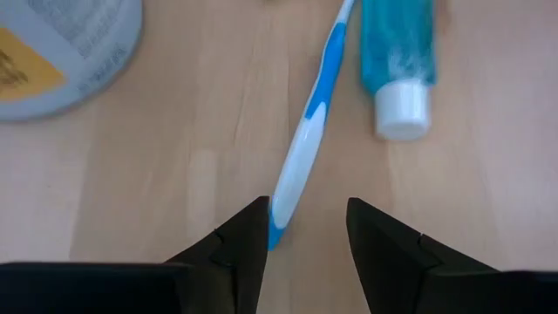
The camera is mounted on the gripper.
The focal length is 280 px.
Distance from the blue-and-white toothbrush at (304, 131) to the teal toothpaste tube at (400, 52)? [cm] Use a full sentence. The Euclidean distance from the teal toothpaste tube at (400, 52) to the blue-and-white toothbrush at (304, 131) measures 5.7 centimeters.
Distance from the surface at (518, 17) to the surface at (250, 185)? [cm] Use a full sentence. The Euclidean distance from the surface at (250, 185) to the surface at (518, 17) measures 18.1 centimeters.
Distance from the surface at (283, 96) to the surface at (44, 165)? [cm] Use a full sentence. The Euclidean distance from the surface at (44, 165) to the surface at (283, 96) measures 11.6 centimeters.
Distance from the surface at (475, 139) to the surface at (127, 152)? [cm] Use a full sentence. The Euclidean distance from the surface at (127, 152) to the surface at (475, 139) measures 17.0 centimeters.
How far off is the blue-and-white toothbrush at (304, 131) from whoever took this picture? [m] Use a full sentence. Looking through the camera, the blue-and-white toothbrush at (304, 131) is about 0.126 meters away.
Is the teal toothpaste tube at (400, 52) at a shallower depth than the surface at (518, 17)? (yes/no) yes
